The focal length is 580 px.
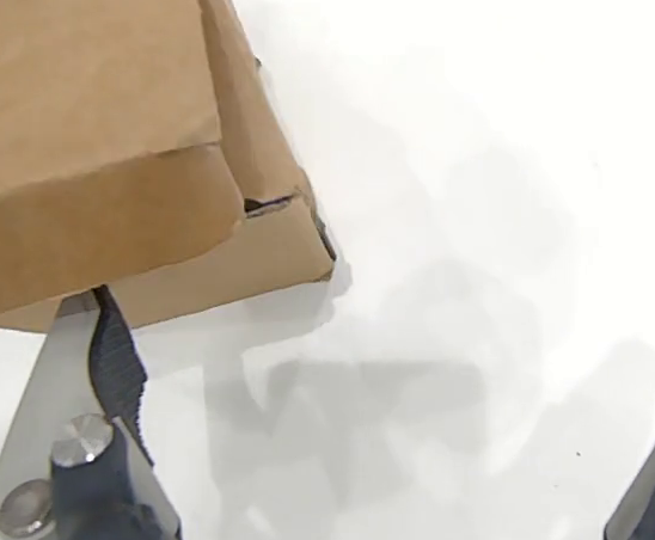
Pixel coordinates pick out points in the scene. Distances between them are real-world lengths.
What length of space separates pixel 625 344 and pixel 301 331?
10.4 cm

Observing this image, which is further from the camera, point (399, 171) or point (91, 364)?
point (399, 171)

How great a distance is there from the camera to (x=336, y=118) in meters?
0.197

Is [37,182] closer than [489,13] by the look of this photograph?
Yes

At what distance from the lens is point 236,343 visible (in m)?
0.192

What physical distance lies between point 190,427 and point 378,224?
0.087 m

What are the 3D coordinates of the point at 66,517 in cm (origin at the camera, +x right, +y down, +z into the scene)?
(-3.3, 3.1, 7.8)

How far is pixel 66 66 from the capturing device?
0.315ft

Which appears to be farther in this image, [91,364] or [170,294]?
[170,294]

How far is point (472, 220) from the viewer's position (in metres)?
0.185

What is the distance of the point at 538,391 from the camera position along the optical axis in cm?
17.5

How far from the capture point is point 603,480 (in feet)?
0.553

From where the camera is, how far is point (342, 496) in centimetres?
18.0

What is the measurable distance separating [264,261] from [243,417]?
0.055 m

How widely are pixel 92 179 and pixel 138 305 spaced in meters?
0.099

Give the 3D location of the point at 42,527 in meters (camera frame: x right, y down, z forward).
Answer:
(-0.038, 0.034, 0.083)

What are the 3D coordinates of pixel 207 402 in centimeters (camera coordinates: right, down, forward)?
(-3.8, 4.1, 19.0)

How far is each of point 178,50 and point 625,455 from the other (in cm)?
16.6

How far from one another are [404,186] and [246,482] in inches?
4.15

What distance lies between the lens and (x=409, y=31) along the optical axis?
197mm

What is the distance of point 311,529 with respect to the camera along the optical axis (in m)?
0.181
